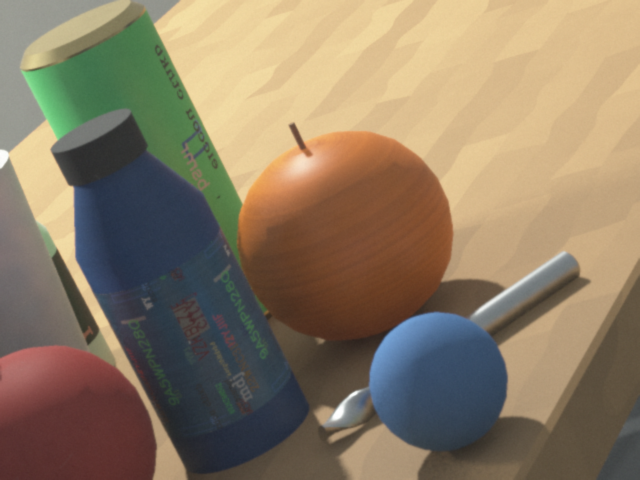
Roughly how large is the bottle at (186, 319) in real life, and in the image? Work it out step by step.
True size ≈ 12.7 cm
Opposite edges: (87, 122), (255, 457)
Apparent size = √((255 - 87)² + (457 - 122)²) = 375 px
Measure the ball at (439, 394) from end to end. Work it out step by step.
True size ≈ 4.2 cm
Opposite edges: (439, 313), (439, 450)
Apparent size = 450 - 313 = 137 px
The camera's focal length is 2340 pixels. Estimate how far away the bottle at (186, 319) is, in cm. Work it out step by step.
Depth = focal length · true size / apparent size = 2340 · 12.7 / 375 = 79.2 cm
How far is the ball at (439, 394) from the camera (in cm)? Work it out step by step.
Depth = focal length · true size / apparent size = 2340 · 4.2 / 137 = 71.7 cm
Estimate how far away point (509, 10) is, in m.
1.184
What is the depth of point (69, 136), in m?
0.787
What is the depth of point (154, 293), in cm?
77.4
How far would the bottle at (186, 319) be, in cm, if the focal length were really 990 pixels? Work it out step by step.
Depth = focal length · true size / apparent size = 990 · 12.7 / 375 = 33.5 cm
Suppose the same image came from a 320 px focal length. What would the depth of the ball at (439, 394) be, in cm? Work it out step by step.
Depth = focal length · true size / apparent size = 320 · 4.2 / 137 = 9.8 cm
